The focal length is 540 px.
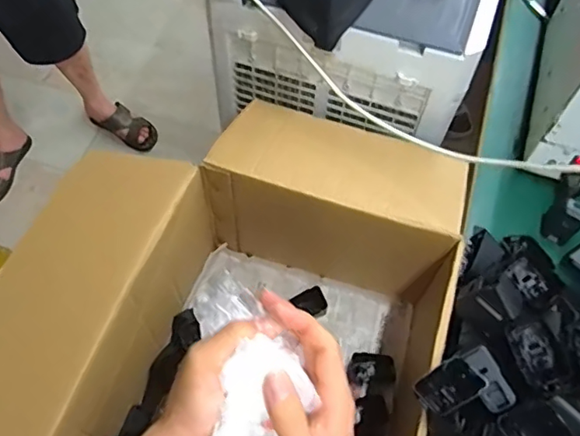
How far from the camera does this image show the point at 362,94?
930 millimetres

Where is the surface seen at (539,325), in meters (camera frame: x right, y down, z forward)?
(0.288, 0.123, 0.654)

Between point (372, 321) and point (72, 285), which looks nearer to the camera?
point (72, 285)

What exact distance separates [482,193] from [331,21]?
1.143 feet

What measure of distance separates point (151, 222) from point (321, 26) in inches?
14.79

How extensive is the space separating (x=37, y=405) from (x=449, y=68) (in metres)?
0.69

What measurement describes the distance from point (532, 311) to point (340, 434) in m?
0.36

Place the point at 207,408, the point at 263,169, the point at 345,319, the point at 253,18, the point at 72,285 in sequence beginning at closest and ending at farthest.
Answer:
the point at 207,408 < the point at 72,285 < the point at 263,169 < the point at 253,18 < the point at 345,319

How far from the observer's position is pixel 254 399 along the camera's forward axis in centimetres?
37.2

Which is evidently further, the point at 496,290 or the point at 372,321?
the point at 372,321

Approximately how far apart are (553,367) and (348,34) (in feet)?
1.72

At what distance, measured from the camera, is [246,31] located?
891mm

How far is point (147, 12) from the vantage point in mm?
2427

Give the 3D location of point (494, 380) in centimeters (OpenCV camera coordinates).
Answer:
(21.8, 17.3, 60.6)

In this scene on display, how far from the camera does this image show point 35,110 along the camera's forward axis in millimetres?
1893

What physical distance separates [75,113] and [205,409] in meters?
1.79

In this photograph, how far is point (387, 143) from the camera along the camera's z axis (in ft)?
2.84

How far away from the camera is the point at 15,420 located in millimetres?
573

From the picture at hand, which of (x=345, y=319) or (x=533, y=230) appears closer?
(x=533, y=230)

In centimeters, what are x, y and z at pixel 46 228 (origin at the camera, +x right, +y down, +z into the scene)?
(-33.5, 1.5, 72.5)

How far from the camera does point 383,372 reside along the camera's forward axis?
925 millimetres

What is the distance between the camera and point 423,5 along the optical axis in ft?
2.66

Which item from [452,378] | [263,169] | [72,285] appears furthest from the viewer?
[263,169]
